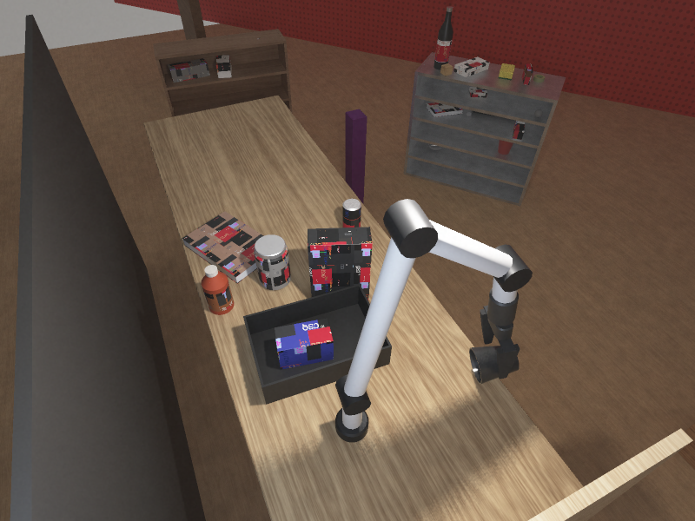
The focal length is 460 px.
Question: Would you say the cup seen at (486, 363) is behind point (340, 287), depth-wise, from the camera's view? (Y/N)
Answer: N

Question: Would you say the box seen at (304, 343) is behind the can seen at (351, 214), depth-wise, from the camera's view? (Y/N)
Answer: N

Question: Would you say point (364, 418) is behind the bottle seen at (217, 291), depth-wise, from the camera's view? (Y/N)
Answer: N

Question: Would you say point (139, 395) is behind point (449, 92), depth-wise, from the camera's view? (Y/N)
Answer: N

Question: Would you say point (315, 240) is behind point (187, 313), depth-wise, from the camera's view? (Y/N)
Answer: N

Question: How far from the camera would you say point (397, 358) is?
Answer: 110.9 cm

